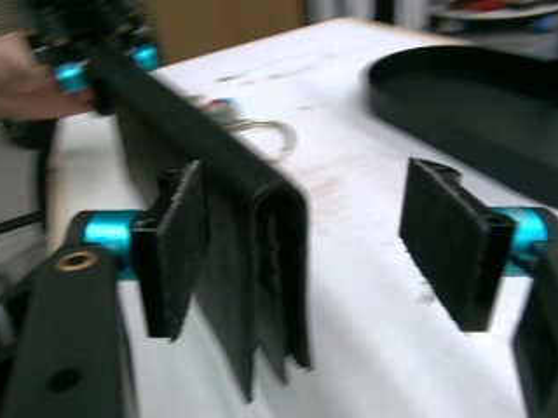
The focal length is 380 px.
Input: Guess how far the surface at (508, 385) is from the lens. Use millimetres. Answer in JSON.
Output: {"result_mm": 164}
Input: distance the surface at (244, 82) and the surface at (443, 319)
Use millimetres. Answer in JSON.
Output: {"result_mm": 406}
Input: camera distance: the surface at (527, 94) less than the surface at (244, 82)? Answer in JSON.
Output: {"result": true}
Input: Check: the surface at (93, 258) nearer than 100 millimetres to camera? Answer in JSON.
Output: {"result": true}
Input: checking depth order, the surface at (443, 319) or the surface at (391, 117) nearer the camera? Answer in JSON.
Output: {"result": "surface at (443, 319)"}
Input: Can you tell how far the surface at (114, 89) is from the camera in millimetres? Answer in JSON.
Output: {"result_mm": 207}
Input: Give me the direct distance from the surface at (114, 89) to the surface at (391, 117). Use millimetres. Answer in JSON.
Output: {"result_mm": 241}
